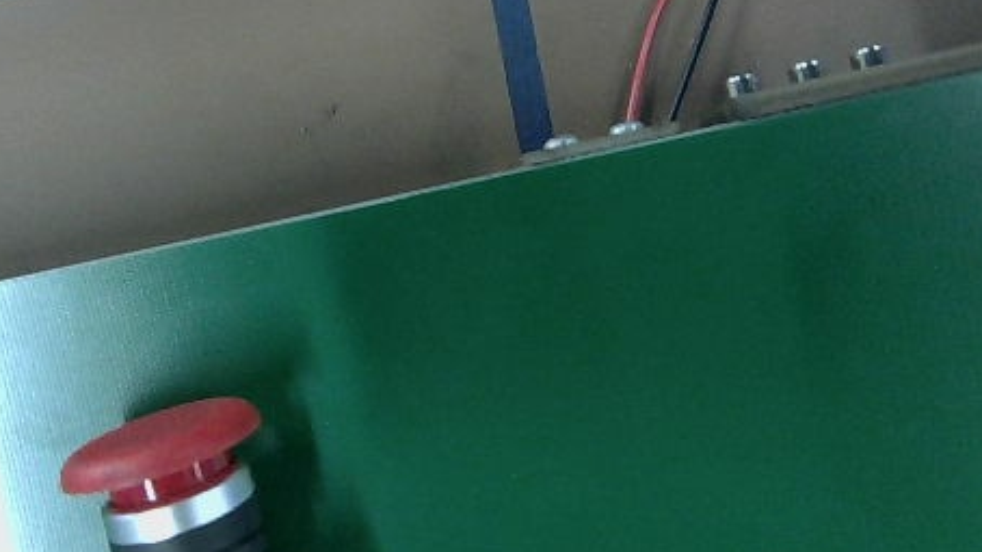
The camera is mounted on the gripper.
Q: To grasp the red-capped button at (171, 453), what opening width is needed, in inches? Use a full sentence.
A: The physical width of the red-capped button at (171, 453) comes out to 0.7 in.
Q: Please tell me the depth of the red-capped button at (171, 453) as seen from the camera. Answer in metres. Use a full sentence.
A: The red-capped button at (171, 453) appears at a camera distance of 0.195 m.
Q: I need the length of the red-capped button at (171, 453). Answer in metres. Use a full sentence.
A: In the real world, the longest dimension of the red-capped button at (171, 453) is about 0.040 m.
